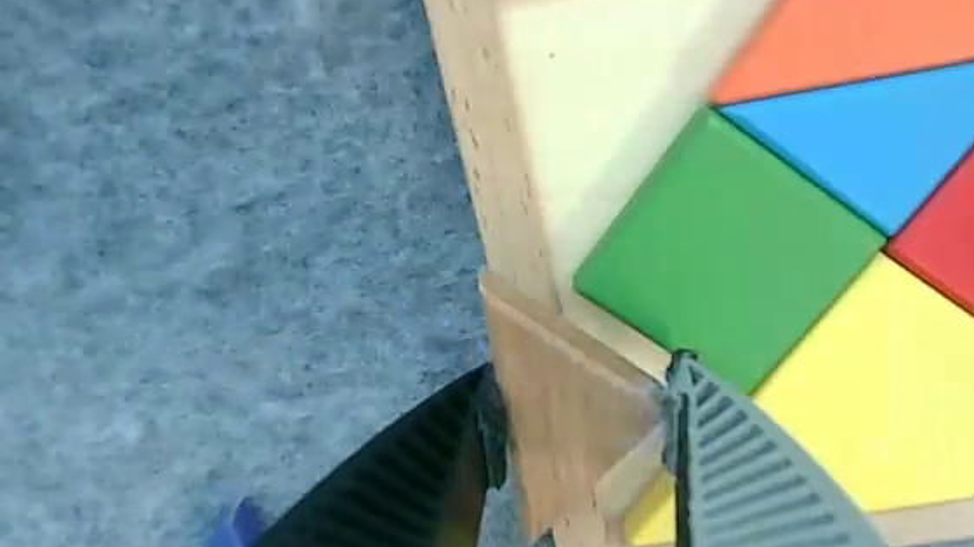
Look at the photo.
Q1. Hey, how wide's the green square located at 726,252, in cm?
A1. My estimate is 3.5 cm.

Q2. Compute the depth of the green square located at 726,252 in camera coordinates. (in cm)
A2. The green square located at 726,252 sits about 12.1 cm away.

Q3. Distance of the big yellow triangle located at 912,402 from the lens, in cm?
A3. I'd say 12.8 cm.

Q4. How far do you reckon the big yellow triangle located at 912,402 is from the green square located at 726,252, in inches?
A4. I get 1.6 in.

